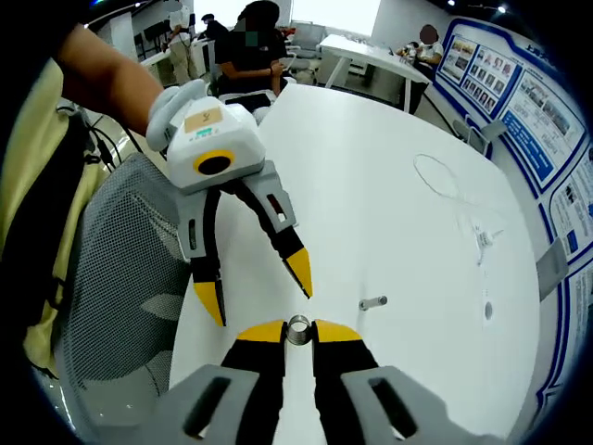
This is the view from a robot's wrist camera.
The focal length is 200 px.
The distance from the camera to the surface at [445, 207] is 14 inches.
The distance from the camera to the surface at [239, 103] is 32 inches.
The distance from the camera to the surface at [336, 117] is 18 inches.
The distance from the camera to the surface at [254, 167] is 6 inches.
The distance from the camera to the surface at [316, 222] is 12 inches.
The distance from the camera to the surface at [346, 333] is 3 inches.
